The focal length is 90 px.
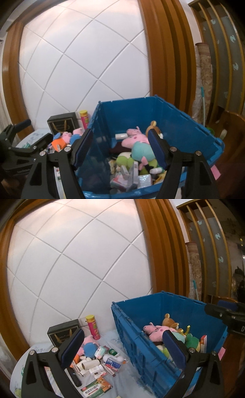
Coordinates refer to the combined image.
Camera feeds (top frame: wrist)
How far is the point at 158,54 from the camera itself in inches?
24.81

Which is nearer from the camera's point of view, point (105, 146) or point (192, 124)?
point (192, 124)

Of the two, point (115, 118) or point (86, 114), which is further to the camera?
point (86, 114)

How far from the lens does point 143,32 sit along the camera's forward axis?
652 mm

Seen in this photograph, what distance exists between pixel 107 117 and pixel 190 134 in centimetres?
53.6

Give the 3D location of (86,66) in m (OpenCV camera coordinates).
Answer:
(-0.295, -0.319, 0.719)

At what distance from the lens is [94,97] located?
32.02 inches

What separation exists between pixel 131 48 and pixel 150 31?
22.4cm

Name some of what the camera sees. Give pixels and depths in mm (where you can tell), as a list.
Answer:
- blue crate (191,126): 280 mm
- pink pig plush (134,139): 435 mm
- rolled carpet (205,76)

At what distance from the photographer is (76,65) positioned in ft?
2.31

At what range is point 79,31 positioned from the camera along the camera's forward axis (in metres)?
0.60

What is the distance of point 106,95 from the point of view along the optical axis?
32.24 inches

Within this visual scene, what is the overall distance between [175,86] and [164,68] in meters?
0.18

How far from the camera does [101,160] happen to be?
31.2cm

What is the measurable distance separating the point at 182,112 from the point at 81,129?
70.8 centimetres

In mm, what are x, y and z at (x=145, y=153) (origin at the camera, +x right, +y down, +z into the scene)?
(100, 198, 334)

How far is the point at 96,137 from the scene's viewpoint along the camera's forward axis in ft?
1.12

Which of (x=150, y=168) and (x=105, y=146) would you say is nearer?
(x=150, y=168)
